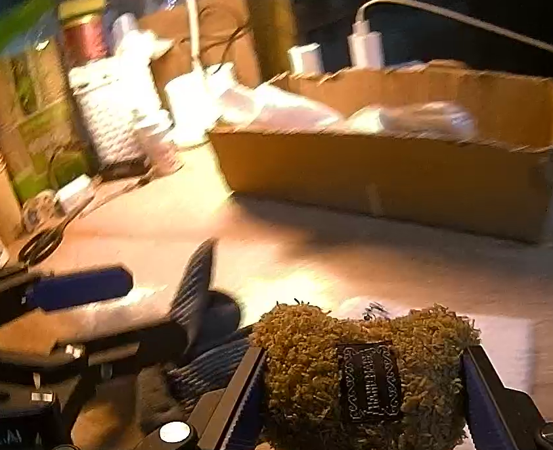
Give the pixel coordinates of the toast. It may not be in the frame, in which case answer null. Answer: null
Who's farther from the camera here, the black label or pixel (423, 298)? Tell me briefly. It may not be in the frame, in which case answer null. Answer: I think pixel (423, 298).
